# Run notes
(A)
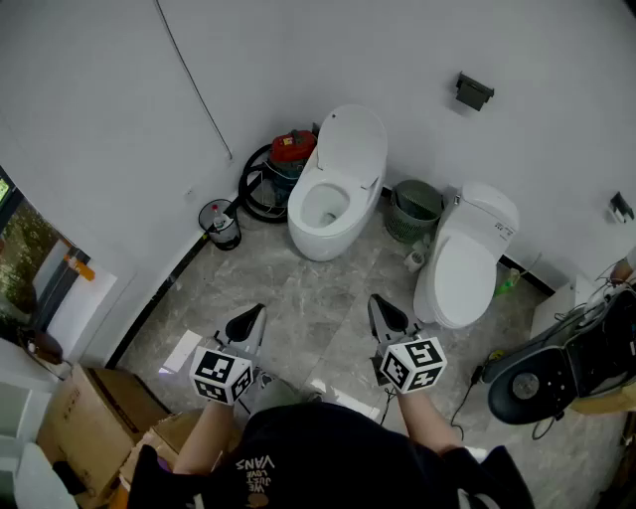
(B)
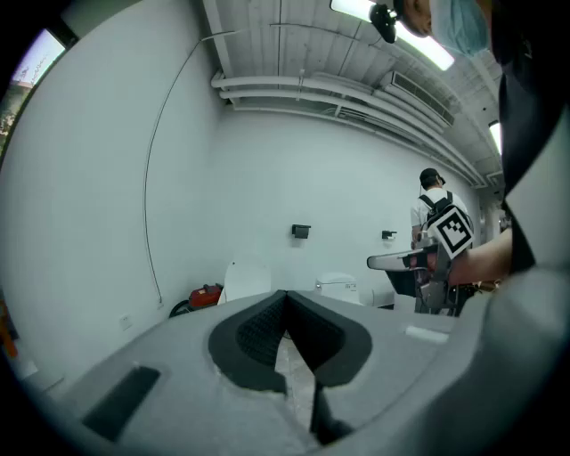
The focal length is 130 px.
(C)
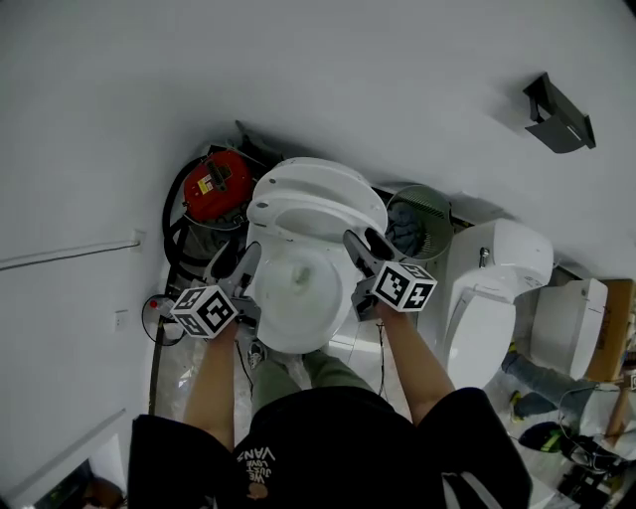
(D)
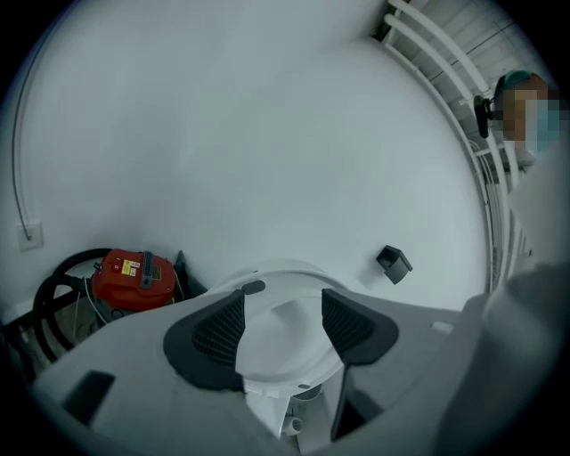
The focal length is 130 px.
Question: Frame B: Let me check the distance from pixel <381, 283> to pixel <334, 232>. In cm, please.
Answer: 100

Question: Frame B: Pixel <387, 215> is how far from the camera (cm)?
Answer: 153

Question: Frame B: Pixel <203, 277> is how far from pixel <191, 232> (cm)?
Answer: 53

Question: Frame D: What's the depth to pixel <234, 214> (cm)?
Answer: 59

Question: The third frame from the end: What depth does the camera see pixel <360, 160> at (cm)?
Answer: 155

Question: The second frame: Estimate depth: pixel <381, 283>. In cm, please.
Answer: 148

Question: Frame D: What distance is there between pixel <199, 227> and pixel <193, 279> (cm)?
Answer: 24

